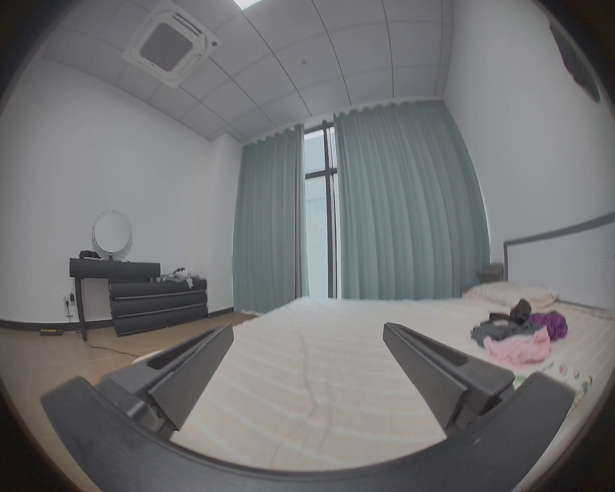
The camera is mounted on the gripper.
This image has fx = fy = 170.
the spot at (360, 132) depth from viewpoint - 1.85 m
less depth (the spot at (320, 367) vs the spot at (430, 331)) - The spot at (320, 367)
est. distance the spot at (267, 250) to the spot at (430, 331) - 1.98 m
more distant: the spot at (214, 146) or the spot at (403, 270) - The spot at (214, 146)
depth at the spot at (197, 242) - 2.18 m
